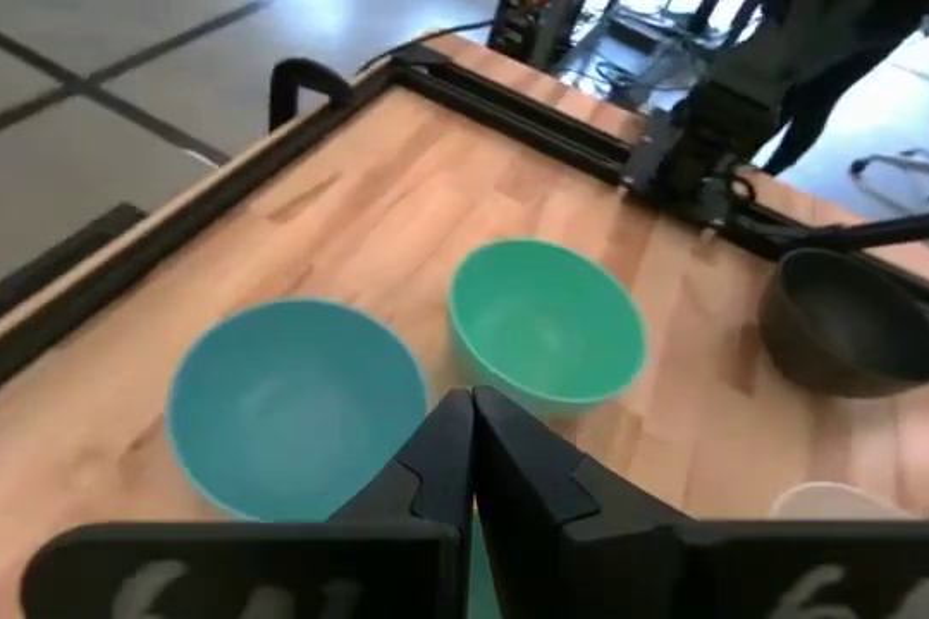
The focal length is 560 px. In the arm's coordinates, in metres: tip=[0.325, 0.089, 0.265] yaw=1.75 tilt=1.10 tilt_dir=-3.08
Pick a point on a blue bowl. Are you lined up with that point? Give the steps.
Blue bowl: at (296, 404)
Where the gripper would land if lowered vertically: below the picture
Gap right in the picture ≈ -0.039 m
Gap up in the picture ≈ 0.153 m
Picture right, in the arm's axes = (cos(yaw), sin(yaw)) = (cos(1.75), sin(1.75)) = (-0.178, 0.984)
Picture up, in the arm's axes = (-sin(yaw), cos(yaw)) = (-0.984, -0.178)
Move = gap right × picture right + gap up × picture up = -0.039 × (-0.178, 0.984) + 0.153 × (-0.984, -0.178) = (-0.144, -0.066) m
Goal = tip + move = (0.325, 0.089) + (-0.144, -0.066) = (0.181, 0.023) m
Length of the move = √((-0.144)² + (-0.066)²) = 0.158 m
Lined up (within 0.02 m)? 0.158 ≥ 0.02, so no
